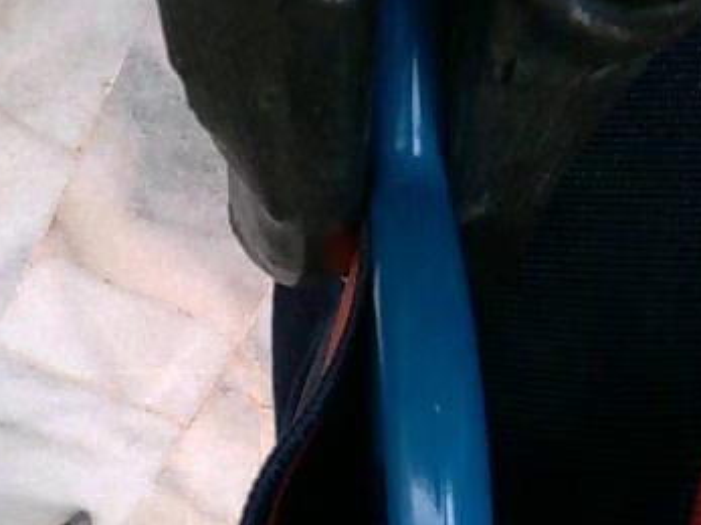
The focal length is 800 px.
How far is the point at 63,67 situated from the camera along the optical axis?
31.93 inches

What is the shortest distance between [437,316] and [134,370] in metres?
0.915

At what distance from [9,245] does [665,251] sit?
886 millimetres

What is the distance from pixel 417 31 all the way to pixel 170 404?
36.62 inches

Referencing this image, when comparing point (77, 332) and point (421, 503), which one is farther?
point (77, 332)

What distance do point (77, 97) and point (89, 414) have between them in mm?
380

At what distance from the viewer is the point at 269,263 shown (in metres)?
0.089

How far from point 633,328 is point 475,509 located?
40 mm

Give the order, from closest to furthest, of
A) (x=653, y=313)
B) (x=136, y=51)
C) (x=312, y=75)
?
(x=312, y=75), (x=653, y=313), (x=136, y=51)

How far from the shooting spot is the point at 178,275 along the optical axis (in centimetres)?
89.0

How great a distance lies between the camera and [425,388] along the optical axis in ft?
0.220

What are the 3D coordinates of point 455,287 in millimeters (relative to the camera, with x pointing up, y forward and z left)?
(-2, 68, -9)

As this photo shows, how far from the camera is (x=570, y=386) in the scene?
3.86 inches

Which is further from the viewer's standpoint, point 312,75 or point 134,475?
point 134,475

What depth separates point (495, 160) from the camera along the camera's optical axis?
0.071m

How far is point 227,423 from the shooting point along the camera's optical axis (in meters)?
0.961

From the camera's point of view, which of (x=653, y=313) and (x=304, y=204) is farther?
(x=653, y=313)

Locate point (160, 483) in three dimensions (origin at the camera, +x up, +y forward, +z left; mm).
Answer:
(-281, 998, 241)

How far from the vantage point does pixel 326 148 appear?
70 millimetres

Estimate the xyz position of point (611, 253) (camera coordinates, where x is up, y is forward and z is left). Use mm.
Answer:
(1, 98, -31)

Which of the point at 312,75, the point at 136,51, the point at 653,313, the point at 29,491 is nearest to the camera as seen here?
the point at 312,75

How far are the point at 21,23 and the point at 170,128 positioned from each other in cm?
17.3

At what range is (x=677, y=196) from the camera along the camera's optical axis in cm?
9.6
